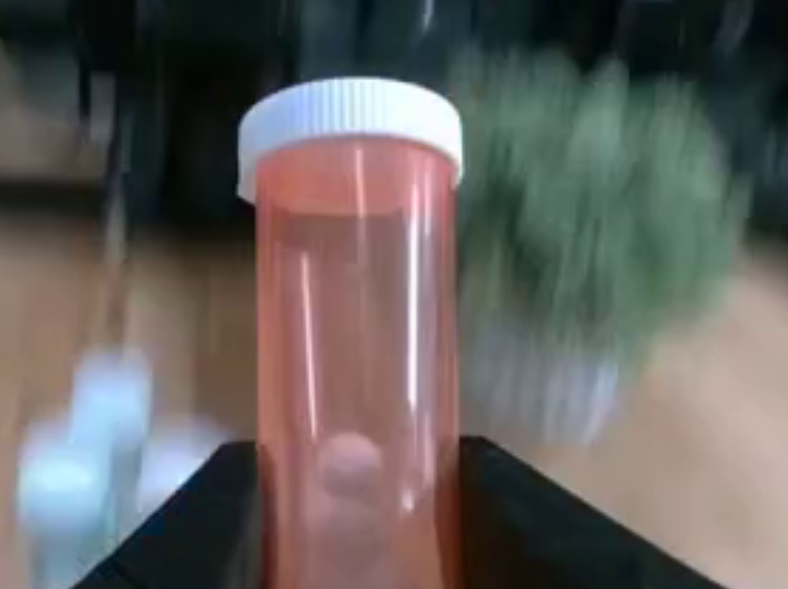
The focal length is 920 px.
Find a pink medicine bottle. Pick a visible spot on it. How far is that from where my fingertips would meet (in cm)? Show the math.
Where the fingertips would meet: at (363, 477), depth: about 10.9 cm
Pink medicine bottle: at (358, 378), depth: about 9.9 cm
Ahead = object depth - fingertip depth = 9.9 - 10.9 = -1.0 cm
Right of the fingertips: about -0.2 cm
Down from the fingertips: about -1.2 cm
Distance = sqrt(ahead^2 + right^2 + down^2) = sqrt((-1.0)^2 + (-0.2)^2 + (-1.2)^2) = 1.6 cm
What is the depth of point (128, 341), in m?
0.437
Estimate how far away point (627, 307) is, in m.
0.331
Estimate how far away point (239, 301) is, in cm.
47.7
